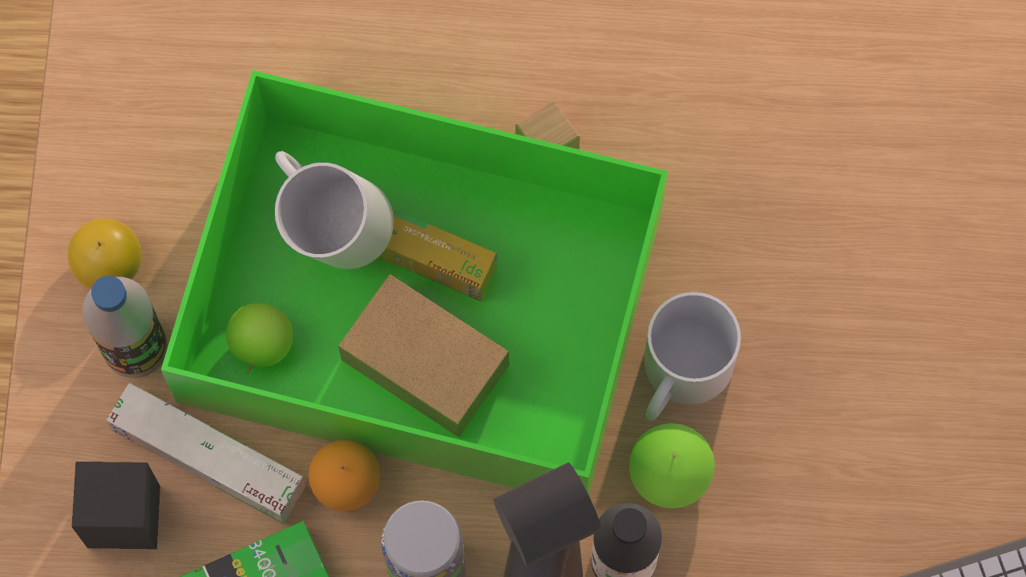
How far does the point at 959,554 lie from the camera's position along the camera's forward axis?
8.726 feet

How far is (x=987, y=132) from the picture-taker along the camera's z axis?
2.779 metres

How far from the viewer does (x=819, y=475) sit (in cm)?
268.1

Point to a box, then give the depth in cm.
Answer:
(115,505), 257.6 cm

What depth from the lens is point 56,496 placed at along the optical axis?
2.679 meters

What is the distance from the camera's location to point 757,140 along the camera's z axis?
2777 millimetres

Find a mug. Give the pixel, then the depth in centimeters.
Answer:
[690, 350], 271.3 centimeters

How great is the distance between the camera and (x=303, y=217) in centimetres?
269.2

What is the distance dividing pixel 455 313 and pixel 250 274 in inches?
7.91

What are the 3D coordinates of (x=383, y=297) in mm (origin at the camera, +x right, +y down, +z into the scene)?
(-121, 9, 2676)

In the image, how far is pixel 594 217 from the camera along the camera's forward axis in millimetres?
2752

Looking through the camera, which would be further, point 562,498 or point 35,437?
point 35,437

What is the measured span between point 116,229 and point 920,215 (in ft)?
2.525

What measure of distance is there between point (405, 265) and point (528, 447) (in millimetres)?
212

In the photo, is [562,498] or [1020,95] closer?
[562,498]

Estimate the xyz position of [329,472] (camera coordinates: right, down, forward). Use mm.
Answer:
(-169, 169, 2623)

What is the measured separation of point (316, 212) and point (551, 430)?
303 millimetres

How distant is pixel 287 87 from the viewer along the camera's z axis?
8.790ft

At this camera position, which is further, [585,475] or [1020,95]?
[1020,95]
